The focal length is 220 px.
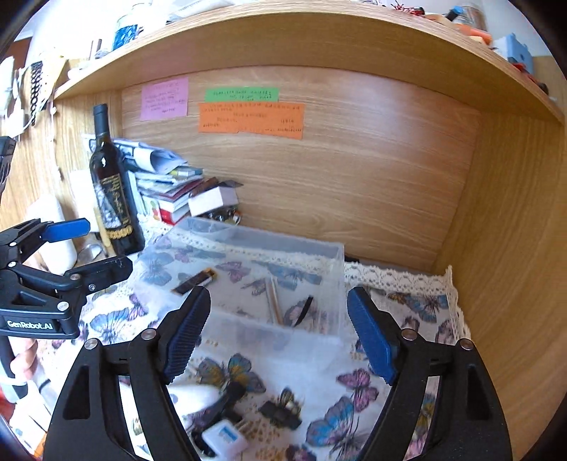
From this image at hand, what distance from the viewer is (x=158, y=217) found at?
1.217 feet

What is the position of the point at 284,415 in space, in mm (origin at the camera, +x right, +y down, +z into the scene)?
(6, 182, 166)

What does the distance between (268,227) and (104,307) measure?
34.4 cm

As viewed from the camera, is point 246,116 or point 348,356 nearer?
point 348,356

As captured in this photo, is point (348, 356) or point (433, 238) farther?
point (433, 238)

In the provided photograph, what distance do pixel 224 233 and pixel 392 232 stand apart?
306mm

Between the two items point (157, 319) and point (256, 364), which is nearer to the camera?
point (256, 364)

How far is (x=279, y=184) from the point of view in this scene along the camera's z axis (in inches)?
15.74

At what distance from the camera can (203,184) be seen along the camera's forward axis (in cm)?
36.4

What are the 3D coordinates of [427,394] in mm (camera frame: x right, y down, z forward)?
(185, 196, 167)

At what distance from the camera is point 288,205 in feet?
1.360

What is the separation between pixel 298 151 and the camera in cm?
35.8

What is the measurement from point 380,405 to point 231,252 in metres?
0.323

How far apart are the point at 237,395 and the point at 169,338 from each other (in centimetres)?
16.4

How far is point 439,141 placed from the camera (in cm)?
26.7

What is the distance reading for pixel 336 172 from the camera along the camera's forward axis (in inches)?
14.11

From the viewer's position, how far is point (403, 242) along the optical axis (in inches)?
14.94

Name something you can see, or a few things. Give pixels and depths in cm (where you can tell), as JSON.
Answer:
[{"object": "black strap", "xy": [304, 310], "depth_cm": 28.5}, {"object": "white plug adapter", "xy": [225, 438]}, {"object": "clear plastic box", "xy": [333, 255]}, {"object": "wine bottle", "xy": [113, 191], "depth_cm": 28.5}, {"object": "white box", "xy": [211, 201], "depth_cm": 36.9}]
